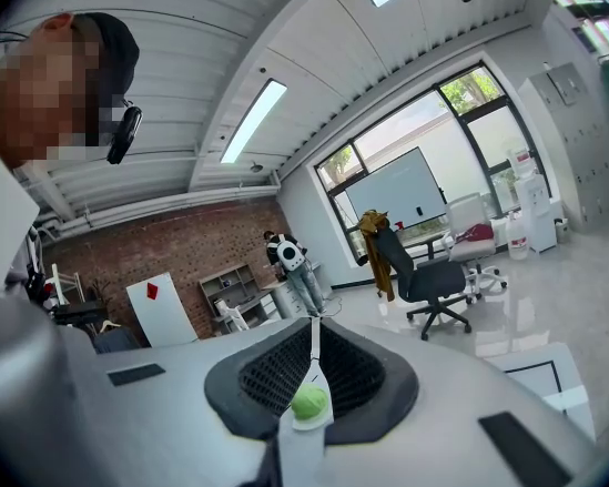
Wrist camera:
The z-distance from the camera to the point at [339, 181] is 2.98 meters.
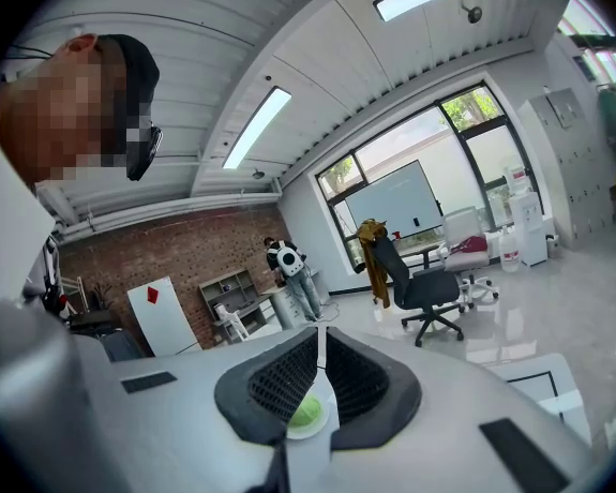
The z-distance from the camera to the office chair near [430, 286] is 1.04 meters.
